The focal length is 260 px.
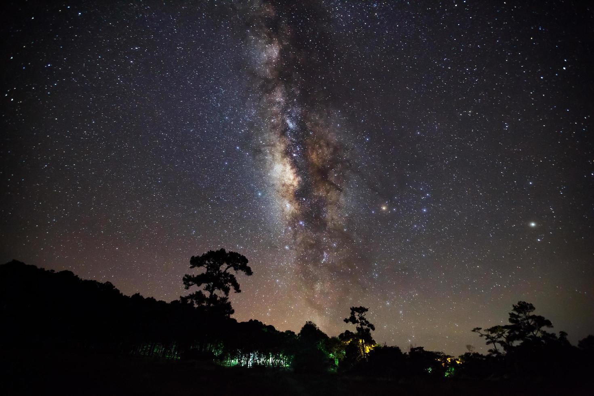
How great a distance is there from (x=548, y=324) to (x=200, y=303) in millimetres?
42498

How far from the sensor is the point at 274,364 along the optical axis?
191 ft

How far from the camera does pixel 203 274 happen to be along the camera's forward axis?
27.2 m

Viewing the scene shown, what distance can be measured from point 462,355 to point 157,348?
49.4 metres

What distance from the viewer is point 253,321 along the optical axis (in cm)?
6362

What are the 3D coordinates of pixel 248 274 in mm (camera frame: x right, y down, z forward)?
(-5373, 8475, 28844)

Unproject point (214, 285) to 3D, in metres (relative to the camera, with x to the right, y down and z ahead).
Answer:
(-8.71, 9.22, 27.33)

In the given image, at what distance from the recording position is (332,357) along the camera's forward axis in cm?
5447

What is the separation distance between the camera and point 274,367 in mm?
34719

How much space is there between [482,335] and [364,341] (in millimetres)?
19164

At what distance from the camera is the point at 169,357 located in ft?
103

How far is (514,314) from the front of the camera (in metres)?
34.6

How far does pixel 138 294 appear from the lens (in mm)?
46000

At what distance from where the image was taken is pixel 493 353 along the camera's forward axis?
39562mm

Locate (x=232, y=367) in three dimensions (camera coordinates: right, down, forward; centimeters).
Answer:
(-591, 1541, 2362)

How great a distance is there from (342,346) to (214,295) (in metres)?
33.0

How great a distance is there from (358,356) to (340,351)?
9.48m
